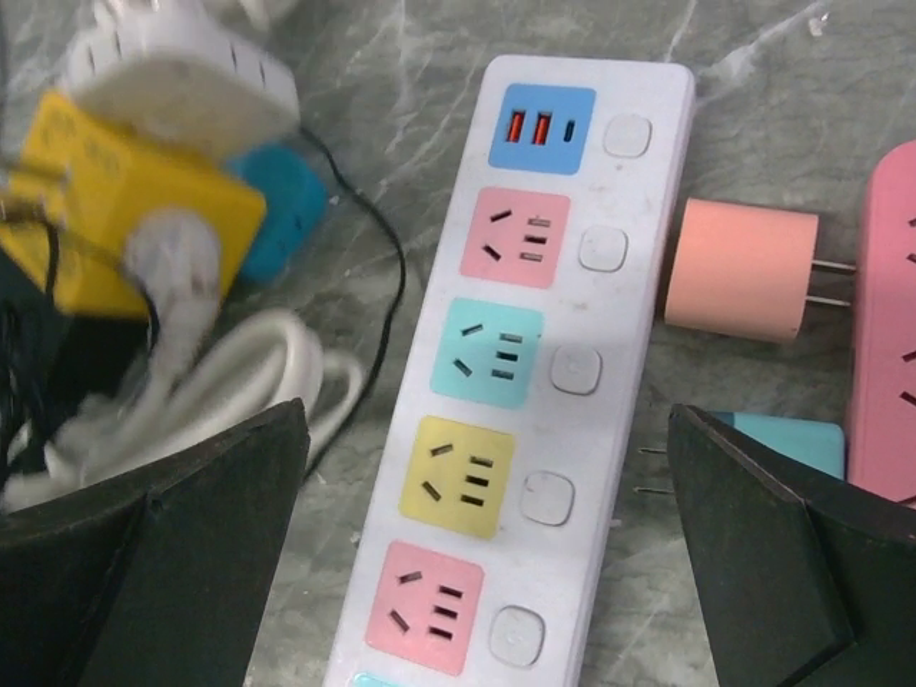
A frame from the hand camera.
Query: If I want to set a napkin beside the peach adapter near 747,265 on the side away from the blue block near 561,103, which side of the peach adapter is that in the image, left or right?
Result: right
Query: Was the camera aimed too far right to have the peach adapter centred?
Result: no
